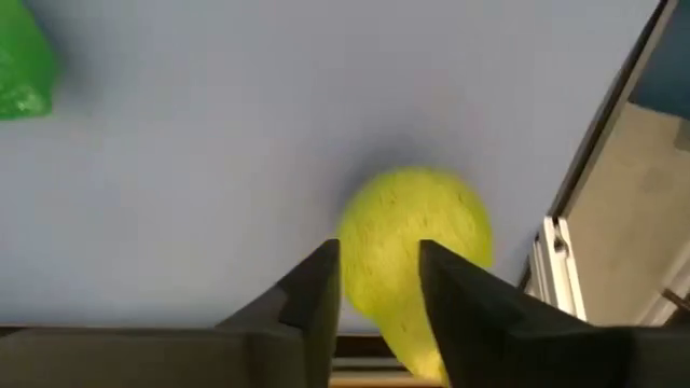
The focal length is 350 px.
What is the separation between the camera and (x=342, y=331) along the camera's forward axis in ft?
0.83

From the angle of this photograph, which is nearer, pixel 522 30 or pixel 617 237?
pixel 522 30

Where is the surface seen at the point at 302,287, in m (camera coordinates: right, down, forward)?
(-0.010, 0.019, 0.074)

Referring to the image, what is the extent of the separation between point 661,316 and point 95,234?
2.08 metres

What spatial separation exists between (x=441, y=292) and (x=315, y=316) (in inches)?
1.35

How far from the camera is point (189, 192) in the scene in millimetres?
189

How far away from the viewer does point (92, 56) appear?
15.3 centimetres

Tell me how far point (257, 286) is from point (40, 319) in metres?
0.13

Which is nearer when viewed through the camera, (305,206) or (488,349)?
(488,349)

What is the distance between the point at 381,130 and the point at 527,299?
0.14m

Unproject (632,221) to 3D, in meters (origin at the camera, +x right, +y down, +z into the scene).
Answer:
(1.070, 0.091, 1.298)

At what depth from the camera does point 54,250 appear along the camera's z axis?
0.19 metres

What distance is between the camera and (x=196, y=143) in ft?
0.58

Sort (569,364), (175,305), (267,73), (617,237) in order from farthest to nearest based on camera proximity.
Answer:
(617,237)
(175,305)
(267,73)
(569,364)

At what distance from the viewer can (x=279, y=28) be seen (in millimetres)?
161

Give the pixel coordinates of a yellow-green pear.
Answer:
(415,243)

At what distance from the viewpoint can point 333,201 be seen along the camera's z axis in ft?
0.68

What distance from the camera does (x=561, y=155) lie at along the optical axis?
218mm
